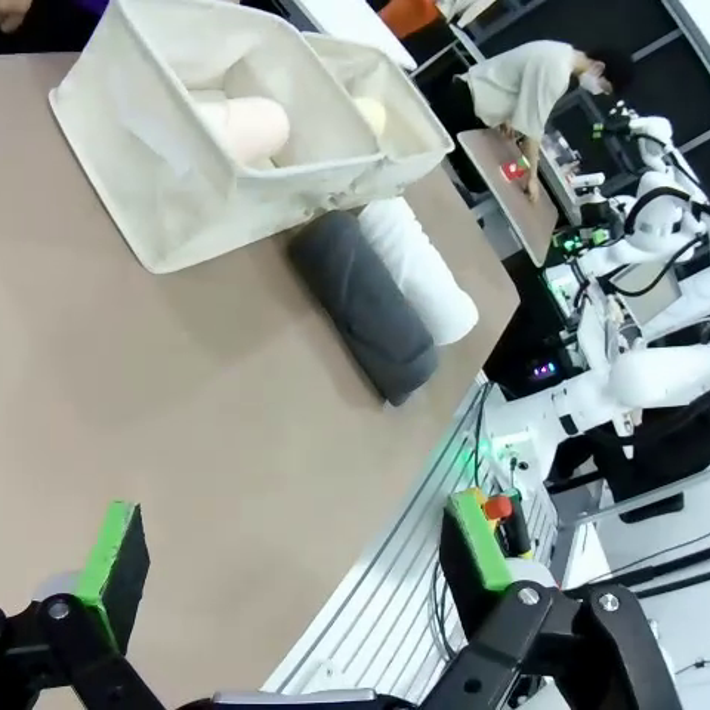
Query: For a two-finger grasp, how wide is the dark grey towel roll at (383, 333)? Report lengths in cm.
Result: About 8.0 centimeters
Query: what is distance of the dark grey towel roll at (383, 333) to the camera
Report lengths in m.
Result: About 0.556 meters
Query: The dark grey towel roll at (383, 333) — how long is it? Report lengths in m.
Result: About 0.205 meters
